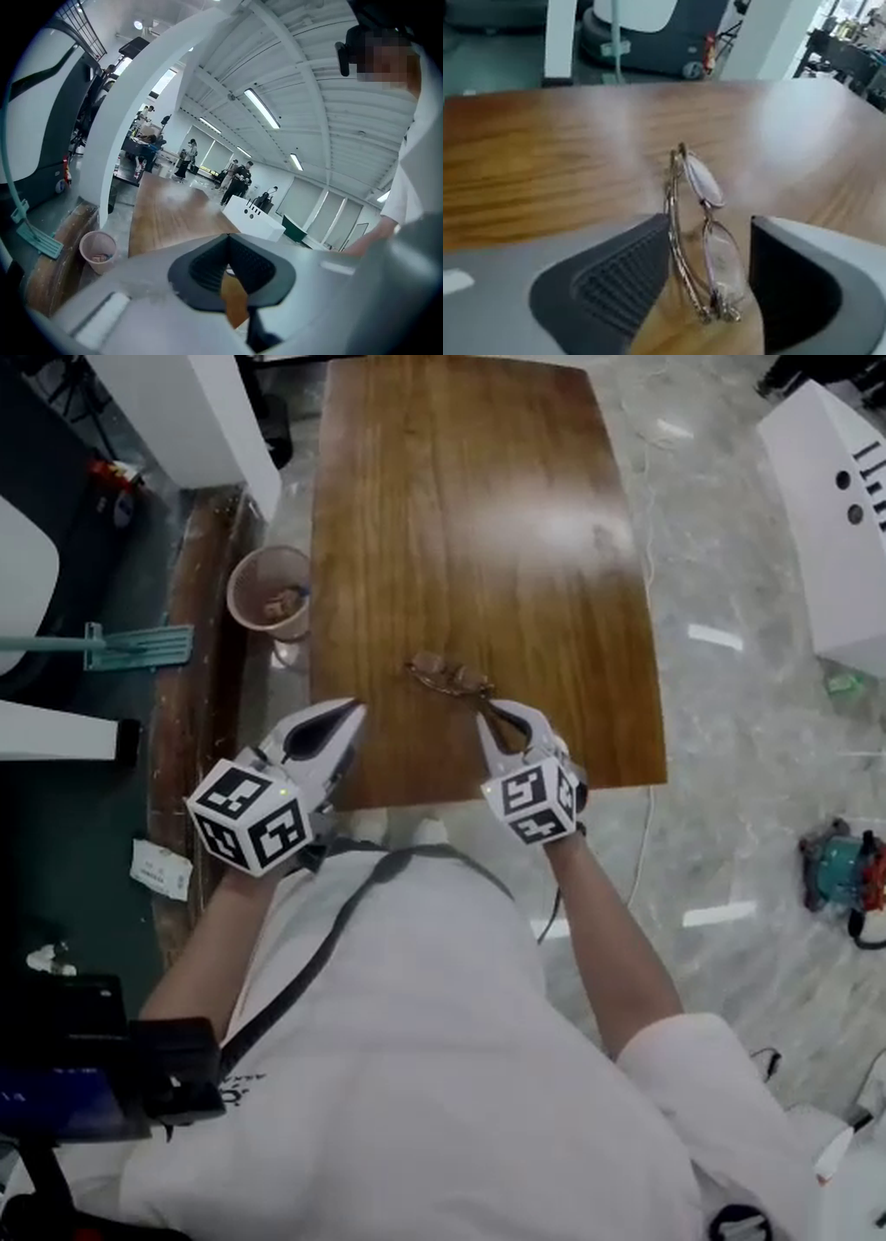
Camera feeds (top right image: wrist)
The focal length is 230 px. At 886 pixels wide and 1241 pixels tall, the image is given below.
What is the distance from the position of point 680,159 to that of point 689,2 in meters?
1.084

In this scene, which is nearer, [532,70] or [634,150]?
[634,150]

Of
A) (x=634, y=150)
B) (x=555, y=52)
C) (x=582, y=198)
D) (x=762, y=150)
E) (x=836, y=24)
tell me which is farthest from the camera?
(x=836, y=24)

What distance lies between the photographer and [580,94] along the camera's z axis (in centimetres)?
27.2

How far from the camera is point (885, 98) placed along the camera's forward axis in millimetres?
1497

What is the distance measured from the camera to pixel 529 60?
1.064m

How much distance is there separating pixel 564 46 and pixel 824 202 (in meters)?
0.940

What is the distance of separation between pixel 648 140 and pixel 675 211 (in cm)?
8.4

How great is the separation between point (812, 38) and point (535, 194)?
1.568 m

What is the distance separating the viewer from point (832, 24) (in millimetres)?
948

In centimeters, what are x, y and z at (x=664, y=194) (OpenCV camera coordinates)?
(0.0, 1.5, 21.9)

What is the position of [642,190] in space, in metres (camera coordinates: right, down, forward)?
(-0.019, 0.012, 0.216)

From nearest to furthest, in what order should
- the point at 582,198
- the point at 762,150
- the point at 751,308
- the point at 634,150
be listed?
the point at 751,308 → the point at 582,198 → the point at 634,150 → the point at 762,150

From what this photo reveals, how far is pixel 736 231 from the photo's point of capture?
0.682 feet

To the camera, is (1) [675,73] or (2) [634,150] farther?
(1) [675,73]

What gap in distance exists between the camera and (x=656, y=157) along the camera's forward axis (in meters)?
0.242

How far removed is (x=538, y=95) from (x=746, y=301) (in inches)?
11.25

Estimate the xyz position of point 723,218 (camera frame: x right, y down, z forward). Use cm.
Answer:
(5.2, 3.9, 21.4)

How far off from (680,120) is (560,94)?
0.149 meters

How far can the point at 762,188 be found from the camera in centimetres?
24.6

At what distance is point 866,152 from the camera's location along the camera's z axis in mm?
355

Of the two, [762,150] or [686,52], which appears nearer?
[762,150]

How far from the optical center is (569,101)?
25.9 centimetres
